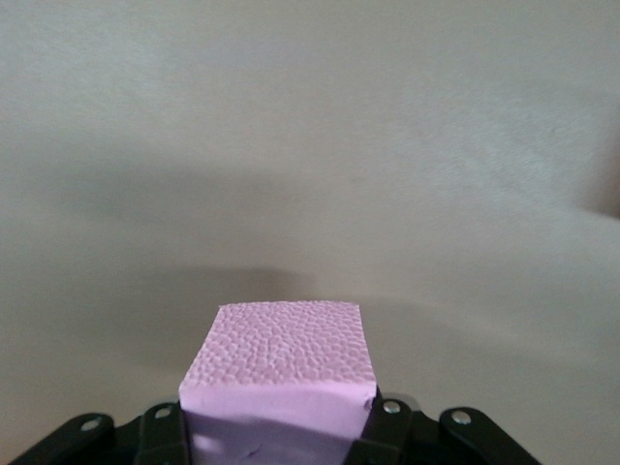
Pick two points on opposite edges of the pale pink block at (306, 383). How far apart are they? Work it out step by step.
Actual size ≈ 5.7 cm
Edges: (181, 383), (375, 383)
Size in the image = 375 - 181 = 194 px
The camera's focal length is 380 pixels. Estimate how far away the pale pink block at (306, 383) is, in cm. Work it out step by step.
Distance from the camera = focal length × actual size / size in the image = 380 × 5.7 / 194 = 11.2 cm
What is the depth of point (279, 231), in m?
0.224
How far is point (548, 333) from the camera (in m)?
0.228
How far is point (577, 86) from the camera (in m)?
0.204
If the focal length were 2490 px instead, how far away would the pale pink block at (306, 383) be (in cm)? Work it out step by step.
Distance from the camera = focal length × actual size / size in the image = 2490 × 5.7 / 194 = 73.2 cm
